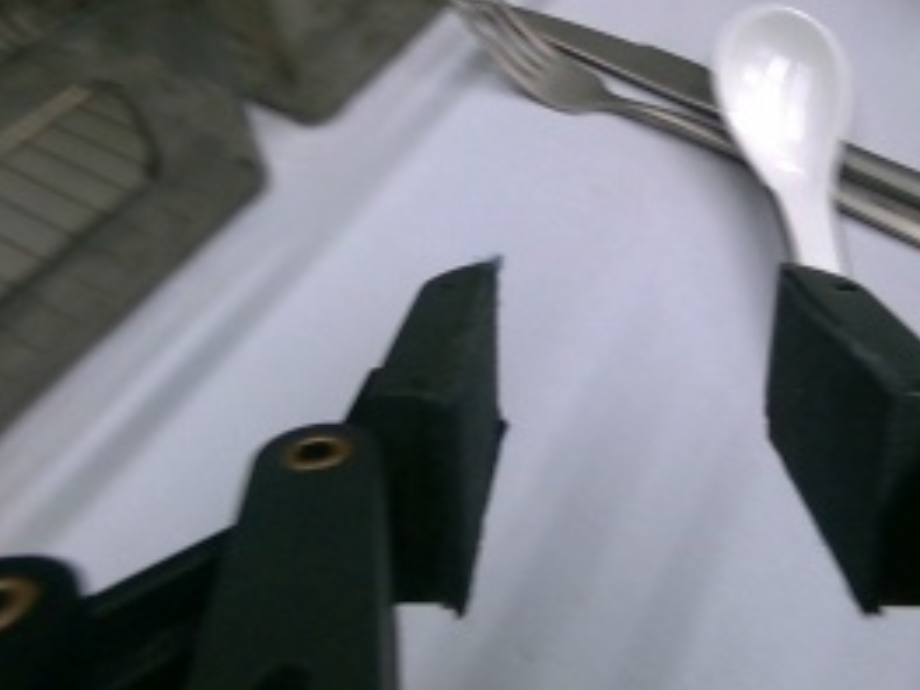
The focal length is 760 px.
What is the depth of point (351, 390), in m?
0.194
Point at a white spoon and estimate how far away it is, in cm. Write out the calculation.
Position in the image: (785, 85)
Opposite edges: (736, 140), (844, 140)
Span in the image = 844 − 736 = 108 px
Real span ≈ 3.3 cm
Depth = focal length × real span ÷ span in the image = 760 × 3.3 ÷ 108 = 23.2 cm
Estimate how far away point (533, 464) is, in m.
0.183
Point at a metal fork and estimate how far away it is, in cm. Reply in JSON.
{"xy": [557, 82], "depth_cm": 26.8}
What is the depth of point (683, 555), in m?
0.171
